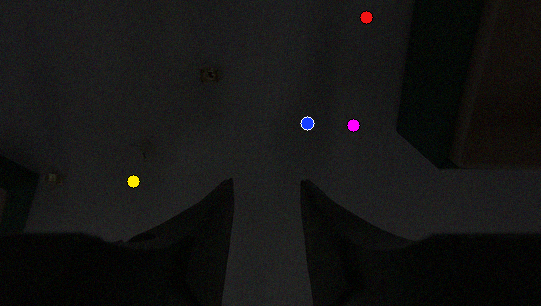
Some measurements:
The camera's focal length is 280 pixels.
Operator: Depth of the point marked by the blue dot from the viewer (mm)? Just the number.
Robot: 184
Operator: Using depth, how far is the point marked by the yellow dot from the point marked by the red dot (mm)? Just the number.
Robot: 197
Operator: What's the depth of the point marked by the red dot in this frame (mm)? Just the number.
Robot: 157
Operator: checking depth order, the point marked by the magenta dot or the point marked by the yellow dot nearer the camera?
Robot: point marked by the magenta dot
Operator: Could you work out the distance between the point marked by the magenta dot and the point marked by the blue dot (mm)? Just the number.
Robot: 30
